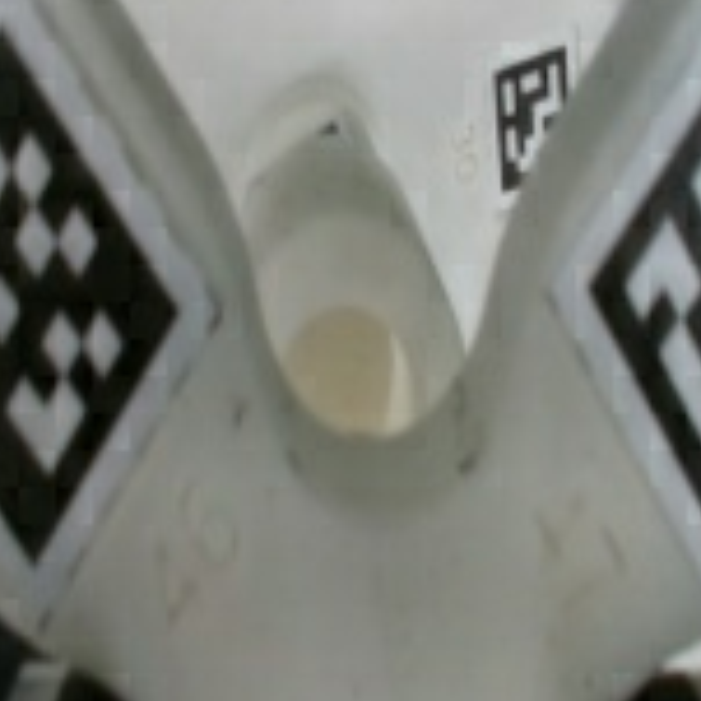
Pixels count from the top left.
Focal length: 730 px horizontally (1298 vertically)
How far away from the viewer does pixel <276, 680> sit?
The depth is 2.9 inches.

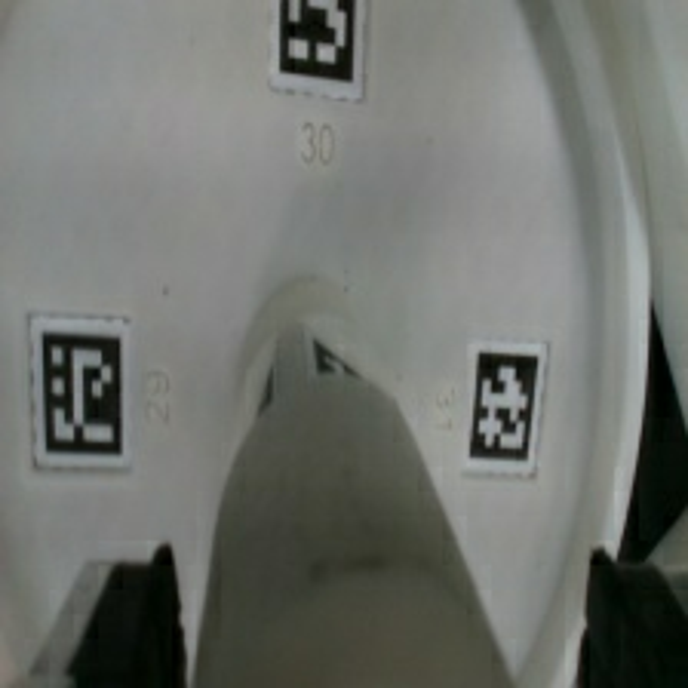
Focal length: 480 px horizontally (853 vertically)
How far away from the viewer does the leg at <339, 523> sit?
The depth is 2.3 inches.

